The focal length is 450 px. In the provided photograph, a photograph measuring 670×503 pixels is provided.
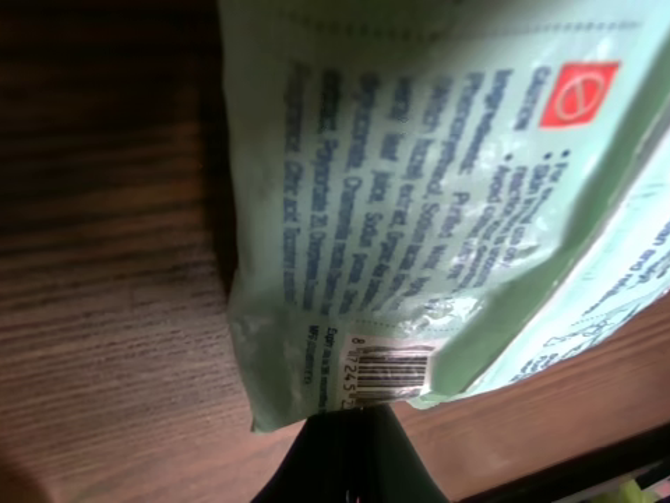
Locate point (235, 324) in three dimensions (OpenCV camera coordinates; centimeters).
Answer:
(-1.6, 1.2, 7.5)

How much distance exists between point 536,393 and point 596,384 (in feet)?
0.128

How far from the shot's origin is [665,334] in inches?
6.48

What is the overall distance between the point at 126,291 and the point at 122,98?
31 mm

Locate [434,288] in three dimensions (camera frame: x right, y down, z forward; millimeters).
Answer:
(13, 5, 61)

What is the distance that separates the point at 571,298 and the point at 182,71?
6.2cm

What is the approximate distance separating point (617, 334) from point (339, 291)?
13.0 cm

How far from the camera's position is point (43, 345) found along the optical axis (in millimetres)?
72

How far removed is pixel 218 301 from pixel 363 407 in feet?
0.105

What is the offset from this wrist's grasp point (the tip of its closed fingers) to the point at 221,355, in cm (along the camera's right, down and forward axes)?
(-2.4, -1.4, -0.7)

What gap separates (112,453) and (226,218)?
0.074 m

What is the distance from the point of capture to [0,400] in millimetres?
78

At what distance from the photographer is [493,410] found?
0.548 feet

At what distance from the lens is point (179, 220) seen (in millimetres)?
61

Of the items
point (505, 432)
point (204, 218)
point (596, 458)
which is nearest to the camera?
point (204, 218)

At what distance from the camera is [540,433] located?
0.723 ft

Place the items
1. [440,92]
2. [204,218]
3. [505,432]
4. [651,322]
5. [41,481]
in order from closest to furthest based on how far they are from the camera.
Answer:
1. [440,92]
2. [204,218]
3. [41,481]
4. [651,322]
5. [505,432]

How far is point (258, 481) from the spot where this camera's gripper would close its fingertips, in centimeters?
7.1

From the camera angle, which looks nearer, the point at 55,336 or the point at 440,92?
the point at 440,92

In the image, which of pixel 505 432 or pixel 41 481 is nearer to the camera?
pixel 41 481

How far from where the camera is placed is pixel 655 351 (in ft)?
0.579

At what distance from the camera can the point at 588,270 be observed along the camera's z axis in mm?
62

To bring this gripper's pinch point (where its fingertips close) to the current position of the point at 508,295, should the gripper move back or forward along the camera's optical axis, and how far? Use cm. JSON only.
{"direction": "back", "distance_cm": 3.1}

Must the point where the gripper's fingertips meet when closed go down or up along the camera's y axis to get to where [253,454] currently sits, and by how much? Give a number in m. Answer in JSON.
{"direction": "down", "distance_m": 0.024}

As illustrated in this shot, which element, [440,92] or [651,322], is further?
[651,322]

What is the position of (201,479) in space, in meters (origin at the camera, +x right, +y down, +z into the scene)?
(-0.039, 0.066, 0.132)

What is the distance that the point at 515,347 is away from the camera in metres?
0.077
